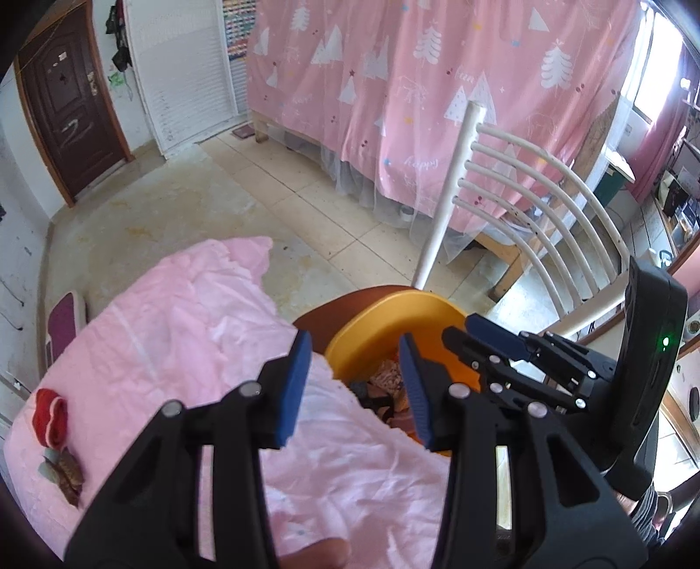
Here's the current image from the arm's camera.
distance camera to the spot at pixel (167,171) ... 1.631 m.
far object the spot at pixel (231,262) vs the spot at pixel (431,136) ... The spot at pixel (431,136).
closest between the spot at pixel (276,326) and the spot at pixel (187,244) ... The spot at pixel (276,326).
